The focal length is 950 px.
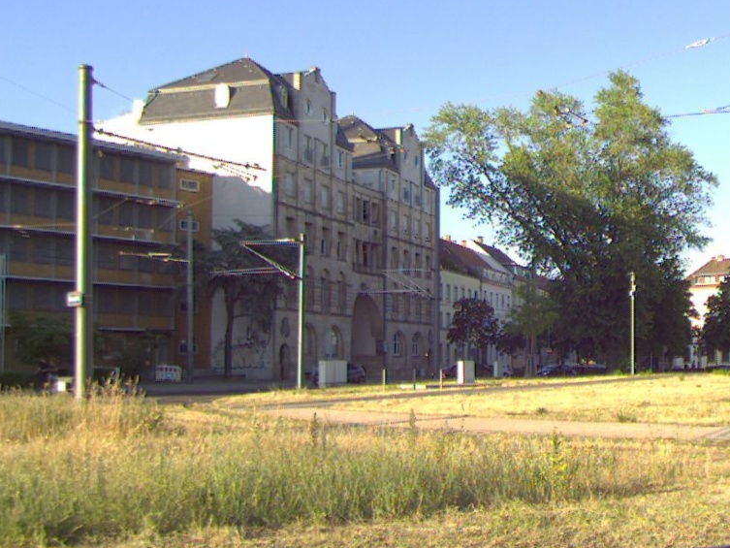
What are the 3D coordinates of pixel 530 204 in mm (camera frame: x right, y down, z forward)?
(11864, -4767, 67236)

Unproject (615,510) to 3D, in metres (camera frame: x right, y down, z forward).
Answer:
(2.25, 2.05, 8.28)

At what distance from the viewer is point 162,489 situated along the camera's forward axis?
9233 mm

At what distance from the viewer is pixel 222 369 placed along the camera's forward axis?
74.4 metres

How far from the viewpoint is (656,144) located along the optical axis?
230ft

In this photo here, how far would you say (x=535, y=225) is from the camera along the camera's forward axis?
65.8 metres

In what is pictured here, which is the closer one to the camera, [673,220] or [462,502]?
[462,502]

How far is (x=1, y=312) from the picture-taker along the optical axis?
222 feet

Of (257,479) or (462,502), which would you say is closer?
(462,502)

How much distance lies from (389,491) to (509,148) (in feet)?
187

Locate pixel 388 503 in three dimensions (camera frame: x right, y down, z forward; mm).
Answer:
(229, 2036, 8797)

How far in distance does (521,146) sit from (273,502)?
207ft

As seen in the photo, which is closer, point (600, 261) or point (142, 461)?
point (142, 461)

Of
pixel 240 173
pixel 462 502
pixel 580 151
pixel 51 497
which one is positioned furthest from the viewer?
pixel 240 173

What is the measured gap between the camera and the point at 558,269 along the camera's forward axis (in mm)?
71455

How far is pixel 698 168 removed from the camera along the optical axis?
229ft

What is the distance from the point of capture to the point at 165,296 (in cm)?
7540

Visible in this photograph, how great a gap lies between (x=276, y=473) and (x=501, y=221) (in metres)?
58.4

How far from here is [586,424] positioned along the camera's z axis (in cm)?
1873

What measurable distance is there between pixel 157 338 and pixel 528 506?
6879cm

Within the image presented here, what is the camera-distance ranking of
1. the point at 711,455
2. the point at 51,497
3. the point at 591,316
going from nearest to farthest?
the point at 51,497 < the point at 711,455 < the point at 591,316

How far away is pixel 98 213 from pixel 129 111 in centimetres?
1406

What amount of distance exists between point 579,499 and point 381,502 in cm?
200
